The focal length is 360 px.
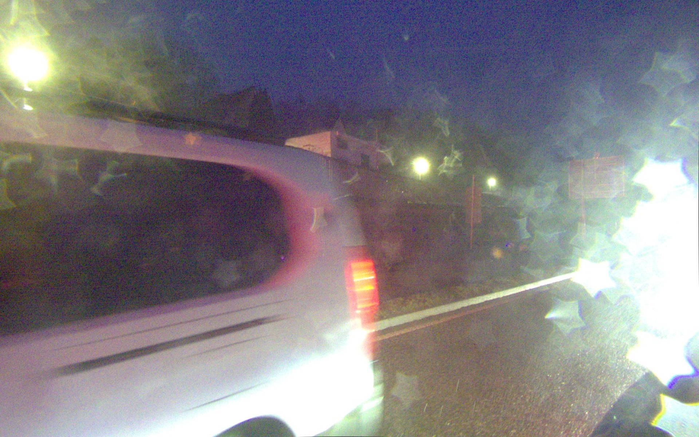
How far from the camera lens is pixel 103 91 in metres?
1.19

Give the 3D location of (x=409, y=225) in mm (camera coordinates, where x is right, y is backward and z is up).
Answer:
(2390, -13401, -396)

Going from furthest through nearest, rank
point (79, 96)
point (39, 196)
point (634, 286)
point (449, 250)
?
1. point (449, 250)
2. point (634, 286)
3. point (79, 96)
4. point (39, 196)

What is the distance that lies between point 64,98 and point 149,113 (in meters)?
0.24

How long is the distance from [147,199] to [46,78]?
0.43 meters

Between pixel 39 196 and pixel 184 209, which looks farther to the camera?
pixel 184 209

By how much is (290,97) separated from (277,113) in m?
0.09

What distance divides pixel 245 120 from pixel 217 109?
0.40ft

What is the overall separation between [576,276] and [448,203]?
32.3 feet

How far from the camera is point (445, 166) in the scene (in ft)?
212

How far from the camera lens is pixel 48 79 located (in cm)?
109

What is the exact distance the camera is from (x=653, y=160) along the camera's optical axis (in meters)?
52.9

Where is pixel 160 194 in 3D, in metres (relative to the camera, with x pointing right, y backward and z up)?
(-0.66, -1.29, 0.07)

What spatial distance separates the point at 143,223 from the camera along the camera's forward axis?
1131 mm

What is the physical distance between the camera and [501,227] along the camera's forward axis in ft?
102

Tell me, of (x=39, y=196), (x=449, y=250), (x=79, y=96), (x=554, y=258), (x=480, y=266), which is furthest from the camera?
(x=449, y=250)

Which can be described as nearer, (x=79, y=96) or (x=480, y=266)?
(x=79, y=96)

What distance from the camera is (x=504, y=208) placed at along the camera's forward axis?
33.6 m

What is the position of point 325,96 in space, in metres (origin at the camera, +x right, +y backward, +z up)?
(-0.09, -1.74, 0.54)

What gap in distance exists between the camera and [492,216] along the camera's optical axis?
28327 mm

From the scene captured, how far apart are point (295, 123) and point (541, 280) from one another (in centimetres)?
829

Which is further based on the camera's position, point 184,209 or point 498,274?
point 498,274

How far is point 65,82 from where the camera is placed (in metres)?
1.11
